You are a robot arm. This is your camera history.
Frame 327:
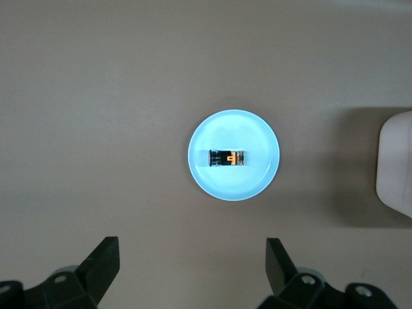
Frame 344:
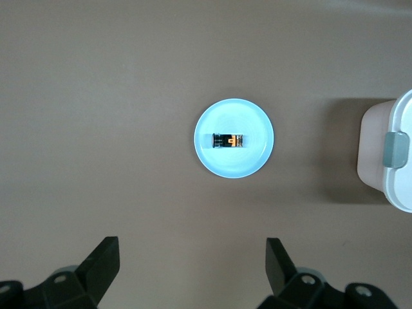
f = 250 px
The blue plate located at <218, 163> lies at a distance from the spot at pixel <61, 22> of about 48.7 cm.
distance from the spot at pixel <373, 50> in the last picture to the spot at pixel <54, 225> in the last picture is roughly 87.8 cm
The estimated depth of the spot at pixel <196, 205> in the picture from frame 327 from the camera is 53.2 cm.
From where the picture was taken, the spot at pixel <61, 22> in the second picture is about 56.5 cm away.
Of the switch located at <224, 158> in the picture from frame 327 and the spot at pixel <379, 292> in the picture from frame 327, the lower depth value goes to the spot at pixel <379, 292> in the picture from frame 327.
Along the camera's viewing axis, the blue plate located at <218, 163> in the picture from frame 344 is 60.2 cm out.
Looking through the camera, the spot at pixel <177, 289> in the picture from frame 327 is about 54.7 cm away.
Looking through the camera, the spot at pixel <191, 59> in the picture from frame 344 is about 57.6 cm away.
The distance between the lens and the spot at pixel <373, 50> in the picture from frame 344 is 57.4 cm.
